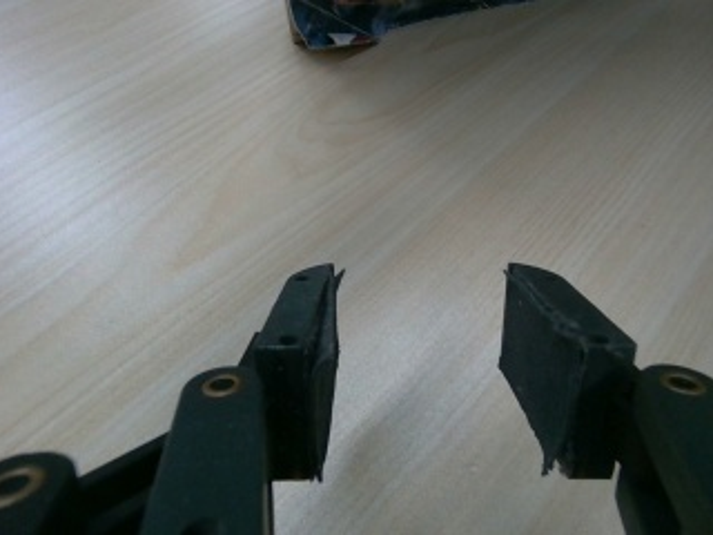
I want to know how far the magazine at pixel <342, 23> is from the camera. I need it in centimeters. 23.4 cm
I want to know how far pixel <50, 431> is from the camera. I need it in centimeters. 13.9 cm
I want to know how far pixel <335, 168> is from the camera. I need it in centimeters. 19.2 cm
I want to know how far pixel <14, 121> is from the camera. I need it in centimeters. 22.6 cm
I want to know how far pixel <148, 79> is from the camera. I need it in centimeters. 23.8 cm
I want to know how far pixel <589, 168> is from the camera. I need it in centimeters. 18.1 cm
